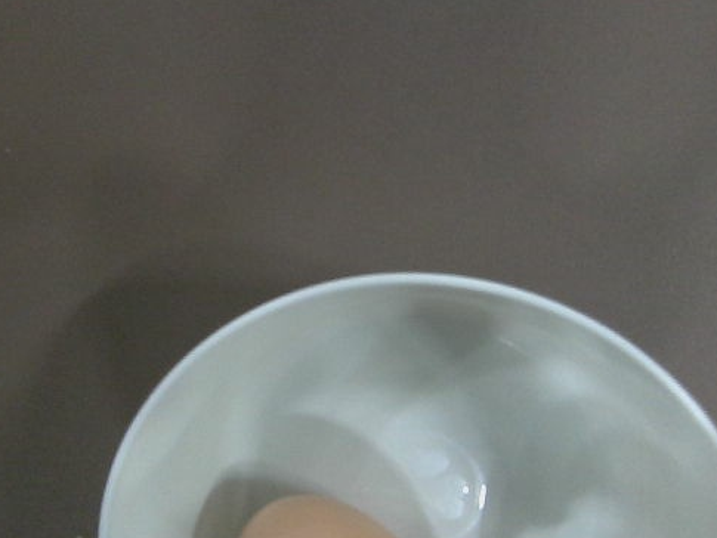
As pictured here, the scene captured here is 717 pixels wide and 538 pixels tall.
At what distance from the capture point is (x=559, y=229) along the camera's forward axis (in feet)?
0.58

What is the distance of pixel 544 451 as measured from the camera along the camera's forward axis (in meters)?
0.17

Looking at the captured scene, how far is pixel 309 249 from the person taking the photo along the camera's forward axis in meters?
0.18

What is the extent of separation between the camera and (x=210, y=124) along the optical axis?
178 millimetres

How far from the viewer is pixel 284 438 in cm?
17.3

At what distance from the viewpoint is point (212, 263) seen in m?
0.18

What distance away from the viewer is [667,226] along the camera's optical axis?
0.18 metres

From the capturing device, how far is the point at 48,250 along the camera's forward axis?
179 millimetres

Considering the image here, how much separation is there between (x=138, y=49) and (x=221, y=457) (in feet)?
0.35

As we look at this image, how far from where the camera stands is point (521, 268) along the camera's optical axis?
0.18 m

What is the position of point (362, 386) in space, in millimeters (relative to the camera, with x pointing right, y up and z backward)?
(1, -29, -173)

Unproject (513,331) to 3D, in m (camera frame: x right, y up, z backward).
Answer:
(0.038, -0.015, -0.172)

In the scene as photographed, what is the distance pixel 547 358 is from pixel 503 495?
0.04 metres

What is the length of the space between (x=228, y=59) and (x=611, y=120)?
9.9 cm

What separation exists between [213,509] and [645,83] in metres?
0.15

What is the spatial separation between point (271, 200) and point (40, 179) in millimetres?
62

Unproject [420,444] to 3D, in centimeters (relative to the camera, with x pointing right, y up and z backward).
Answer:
(1.6, -4.4, -17.6)

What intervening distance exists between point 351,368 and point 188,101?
8.1cm
